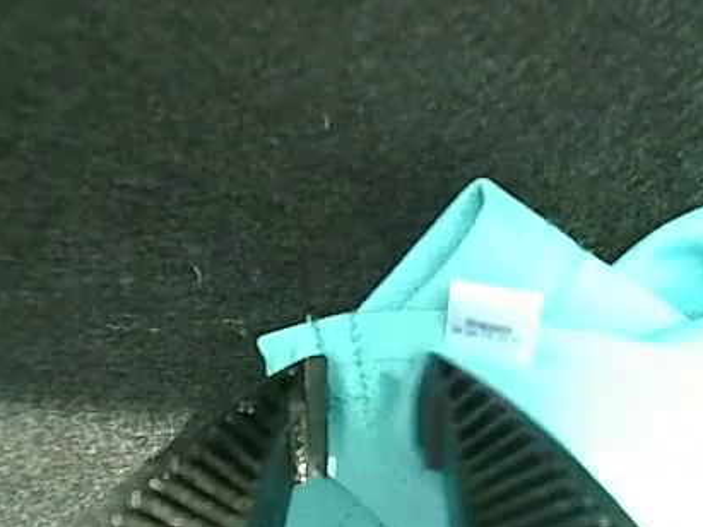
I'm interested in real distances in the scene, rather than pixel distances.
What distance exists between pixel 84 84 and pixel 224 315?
41 mm

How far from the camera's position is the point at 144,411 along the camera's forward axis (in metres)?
0.14

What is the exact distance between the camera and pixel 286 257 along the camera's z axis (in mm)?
127

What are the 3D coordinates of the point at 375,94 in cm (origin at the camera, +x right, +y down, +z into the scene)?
(0.4, -2.5, 11.6)

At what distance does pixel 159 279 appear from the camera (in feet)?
0.41

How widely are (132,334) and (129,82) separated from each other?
4.0 centimetres

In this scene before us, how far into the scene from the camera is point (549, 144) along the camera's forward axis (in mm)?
119

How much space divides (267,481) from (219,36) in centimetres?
6.3

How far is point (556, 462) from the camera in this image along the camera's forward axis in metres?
0.10

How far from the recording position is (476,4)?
111 mm

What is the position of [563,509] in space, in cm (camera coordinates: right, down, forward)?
(2.6, 3.0, 9.5)

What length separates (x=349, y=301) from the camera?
0.426 ft

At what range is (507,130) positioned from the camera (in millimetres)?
119
